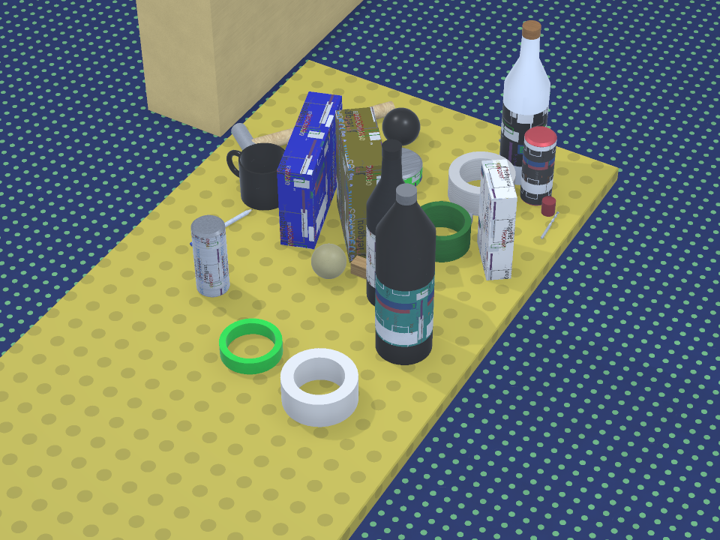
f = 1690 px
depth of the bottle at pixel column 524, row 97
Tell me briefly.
About 9.1 ft.
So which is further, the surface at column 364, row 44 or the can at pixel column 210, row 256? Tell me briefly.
Farther: the surface at column 364, row 44
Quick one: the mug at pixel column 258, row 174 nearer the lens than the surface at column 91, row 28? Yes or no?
yes
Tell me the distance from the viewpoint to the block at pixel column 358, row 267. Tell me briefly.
About 8.9 ft.
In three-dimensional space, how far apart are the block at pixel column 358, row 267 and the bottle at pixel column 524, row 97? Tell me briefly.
About 1.3 ft.
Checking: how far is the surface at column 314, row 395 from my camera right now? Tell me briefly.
Approximately 8.1 ft.
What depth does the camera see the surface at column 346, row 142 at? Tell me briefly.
Estimated at 8.7 ft.
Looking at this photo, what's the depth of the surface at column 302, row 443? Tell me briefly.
Approximately 8.1 ft.
